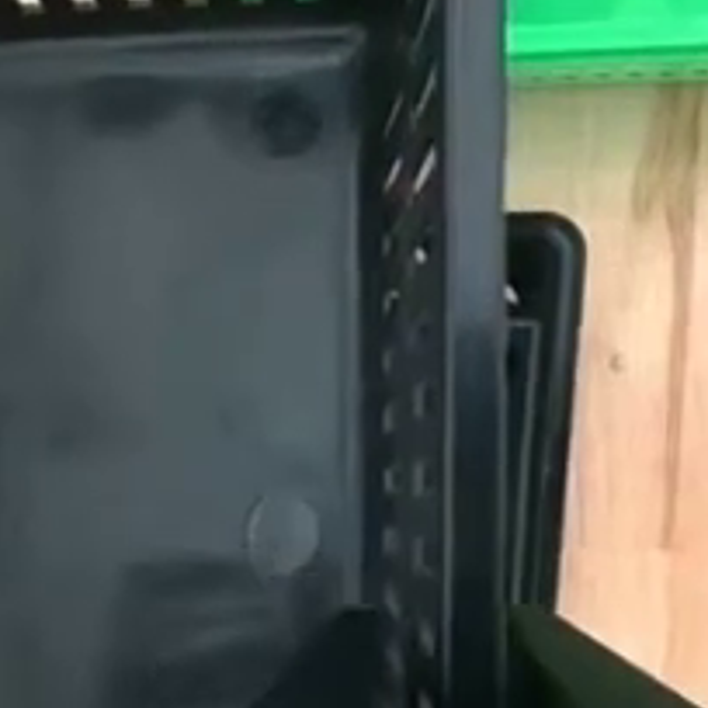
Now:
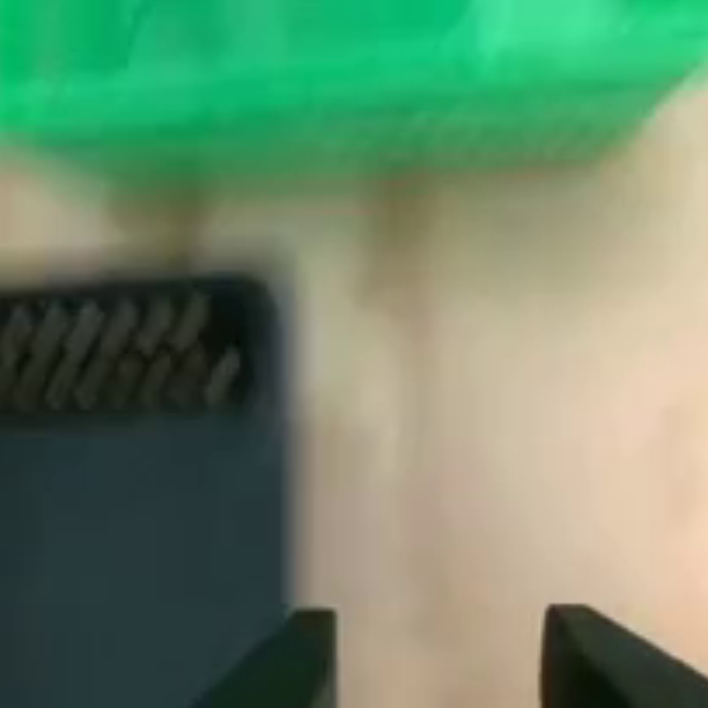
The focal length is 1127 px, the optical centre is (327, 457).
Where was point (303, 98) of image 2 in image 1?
[600, 48]
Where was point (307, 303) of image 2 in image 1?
[580, 216]
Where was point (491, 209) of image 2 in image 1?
out of view
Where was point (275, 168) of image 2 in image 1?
[563, 81]
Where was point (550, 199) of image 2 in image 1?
out of view
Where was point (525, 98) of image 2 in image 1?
out of view
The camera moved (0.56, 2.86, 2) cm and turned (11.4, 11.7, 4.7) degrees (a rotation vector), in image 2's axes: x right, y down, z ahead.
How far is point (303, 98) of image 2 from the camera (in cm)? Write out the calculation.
In image 1: (600, 48)
Lens distortion: small
Corrected for the turn = (600, 48) rotated by (-11.4, -11.7, -4.7) degrees = (334, 285)
Shift in y = 285 - 98 = 187 px
Pixels from centre = 285 - 457 = -172 px
Depth = (focal length * move down - pixels from centre * move ahead) / shift = (1127 * 2.86 - (-172) * 2) / 187 = (3223.22 - (-344)) / 187 = 3567.22 / 187 = 19.1 cm
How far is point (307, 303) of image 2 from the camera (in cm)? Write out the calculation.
In image 1: (580, 216)
Lens distortion: small
Corrected for the turn = (580, 216) rotated by (-11.4, -11.7, -4.7) degrees = (332, 437)
Shift in y = 437 - 303 = 134 px
Pixels from centre = 437 - 457 = -20 px
Depth = (focal length * move down - pixels from centre * move ahead) / shift = (1127 * 2.86 - (-20) * 2) / 134 = (3223.22 - (-40)) / 134 = 3263.22 / 134 = 24.4 cm
